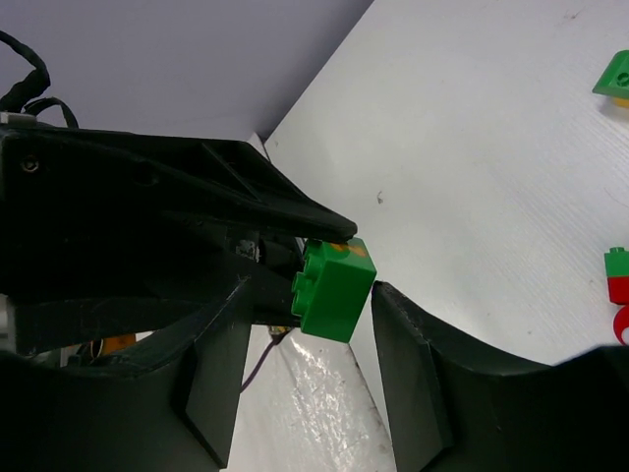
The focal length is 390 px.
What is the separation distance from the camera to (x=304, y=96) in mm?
679

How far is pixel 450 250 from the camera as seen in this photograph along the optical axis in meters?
0.424

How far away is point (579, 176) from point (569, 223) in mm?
44

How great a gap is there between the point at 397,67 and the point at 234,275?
463 mm

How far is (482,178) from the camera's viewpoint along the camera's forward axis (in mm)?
415

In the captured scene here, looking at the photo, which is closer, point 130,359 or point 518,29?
point 130,359

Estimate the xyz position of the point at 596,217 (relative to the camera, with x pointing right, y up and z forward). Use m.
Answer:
(0.248, 0.014, 0.333)

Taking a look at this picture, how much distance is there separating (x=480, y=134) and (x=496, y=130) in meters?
0.018

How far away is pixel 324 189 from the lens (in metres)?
0.590

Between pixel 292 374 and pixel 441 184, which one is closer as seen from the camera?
pixel 441 184

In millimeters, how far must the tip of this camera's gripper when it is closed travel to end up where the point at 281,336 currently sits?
464

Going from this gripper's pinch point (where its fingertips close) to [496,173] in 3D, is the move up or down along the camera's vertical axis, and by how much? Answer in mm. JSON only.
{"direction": "up", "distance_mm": 85}

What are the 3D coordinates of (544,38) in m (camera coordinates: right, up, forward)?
(0.242, 0.202, 0.396)

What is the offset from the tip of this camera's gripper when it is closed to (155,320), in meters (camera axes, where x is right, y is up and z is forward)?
(-0.062, -0.013, 0.004)

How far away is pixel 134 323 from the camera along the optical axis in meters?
0.151

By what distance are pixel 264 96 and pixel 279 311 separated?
642 mm

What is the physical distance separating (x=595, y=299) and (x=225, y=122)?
2.102 ft

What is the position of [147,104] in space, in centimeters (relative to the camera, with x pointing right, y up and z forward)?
(-28.1, 22.3, 66.3)

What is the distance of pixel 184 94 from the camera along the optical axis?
671mm

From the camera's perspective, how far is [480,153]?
1.386 ft

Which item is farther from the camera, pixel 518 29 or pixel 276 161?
pixel 276 161

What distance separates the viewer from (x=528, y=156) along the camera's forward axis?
1.263 ft

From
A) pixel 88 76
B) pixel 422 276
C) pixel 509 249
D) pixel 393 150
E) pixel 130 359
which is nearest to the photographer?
pixel 130 359

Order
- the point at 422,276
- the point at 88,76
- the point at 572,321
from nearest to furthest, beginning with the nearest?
the point at 572,321 < the point at 422,276 < the point at 88,76

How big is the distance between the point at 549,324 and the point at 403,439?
31.2 cm

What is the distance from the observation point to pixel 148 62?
61.0 cm

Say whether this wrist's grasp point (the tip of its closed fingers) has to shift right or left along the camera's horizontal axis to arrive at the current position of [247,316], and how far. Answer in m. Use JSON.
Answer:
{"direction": "left", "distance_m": 0.023}
